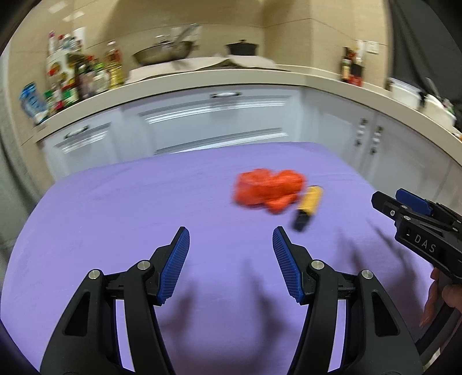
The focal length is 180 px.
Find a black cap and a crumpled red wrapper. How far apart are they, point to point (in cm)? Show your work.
Black cap: at (301, 221), depth ≈ 20.4 cm
Crumpled red wrapper: at (268, 187), depth ≈ 22.5 cm
Offset across the image ≈ 5.7 cm
Depth offset = 22.5 - 20.4 = 2.1 cm
Straight-line distance = √(offset across the image² + depth offset²) = √(5.7² + 2.1²) = 6.1 cm
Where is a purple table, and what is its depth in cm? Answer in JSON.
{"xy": [115, 208], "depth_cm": 25.0}
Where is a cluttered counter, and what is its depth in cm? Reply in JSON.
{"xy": [202, 74], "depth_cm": 54.1}
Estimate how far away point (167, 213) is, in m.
0.24
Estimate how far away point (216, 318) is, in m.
0.13
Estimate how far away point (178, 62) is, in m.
0.60
